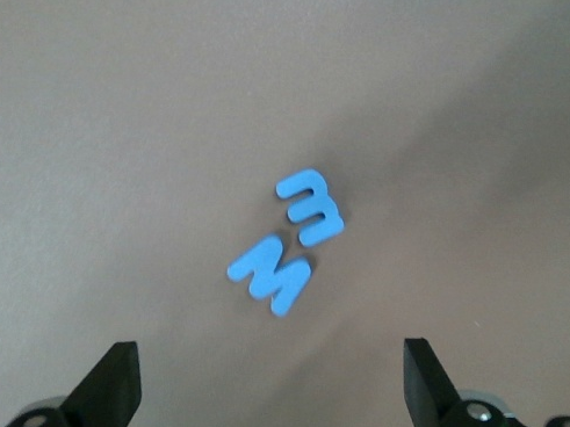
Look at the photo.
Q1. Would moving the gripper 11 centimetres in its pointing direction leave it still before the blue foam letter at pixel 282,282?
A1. No

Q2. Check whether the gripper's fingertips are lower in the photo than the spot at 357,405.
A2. No

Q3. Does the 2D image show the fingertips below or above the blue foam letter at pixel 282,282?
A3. Below

